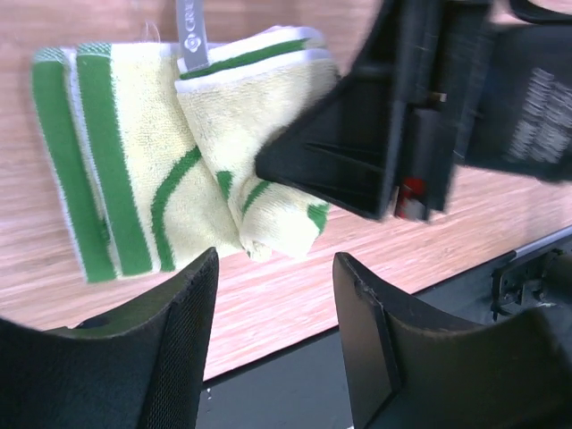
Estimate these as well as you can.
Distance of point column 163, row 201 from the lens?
It's roughly 20cm from the lens.
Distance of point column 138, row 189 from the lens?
It's roughly 19cm from the lens.
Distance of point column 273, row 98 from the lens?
It's roughly 17cm from the lens.
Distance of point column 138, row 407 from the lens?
It's roughly 7cm from the lens.
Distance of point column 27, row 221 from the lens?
It's roughly 18cm from the lens.
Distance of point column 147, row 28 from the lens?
It's roughly 19cm from the lens.
